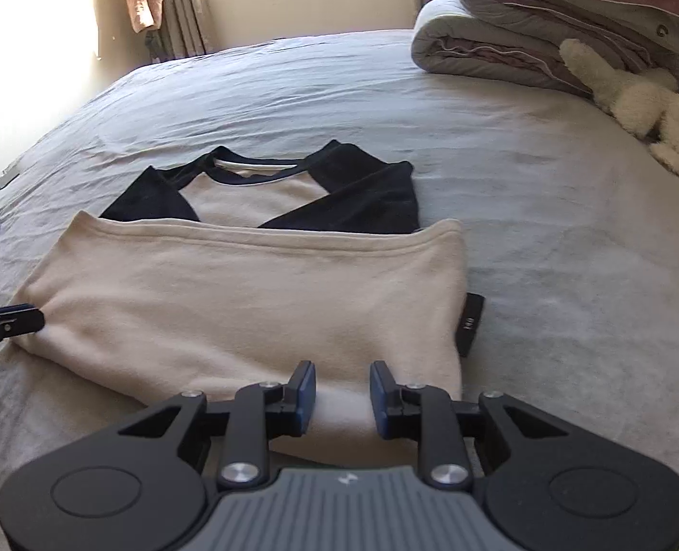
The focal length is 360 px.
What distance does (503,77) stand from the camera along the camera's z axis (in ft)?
1.787

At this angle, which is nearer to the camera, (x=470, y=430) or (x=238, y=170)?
(x=470, y=430)

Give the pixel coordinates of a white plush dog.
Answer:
(663, 110)

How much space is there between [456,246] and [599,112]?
1.523ft

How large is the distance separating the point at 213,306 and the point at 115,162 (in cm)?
44.9

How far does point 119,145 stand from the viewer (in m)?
0.543

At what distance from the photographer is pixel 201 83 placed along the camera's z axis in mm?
817

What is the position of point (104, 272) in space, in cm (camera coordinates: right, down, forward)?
(-19.3, -0.4, 24.8)

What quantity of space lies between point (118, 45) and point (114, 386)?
273.1cm

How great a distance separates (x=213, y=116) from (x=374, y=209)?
43.4cm

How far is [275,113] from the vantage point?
1.615 feet

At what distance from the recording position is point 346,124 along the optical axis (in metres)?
0.424

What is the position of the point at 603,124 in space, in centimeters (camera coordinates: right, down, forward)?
(37.7, -22.0, 37.3)

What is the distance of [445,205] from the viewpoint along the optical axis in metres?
0.284

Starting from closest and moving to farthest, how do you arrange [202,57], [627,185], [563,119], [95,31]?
[627,185] < [563,119] < [202,57] < [95,31]

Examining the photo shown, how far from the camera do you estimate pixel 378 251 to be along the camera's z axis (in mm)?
216

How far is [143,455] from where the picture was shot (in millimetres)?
55

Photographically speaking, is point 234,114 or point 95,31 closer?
point 234,114
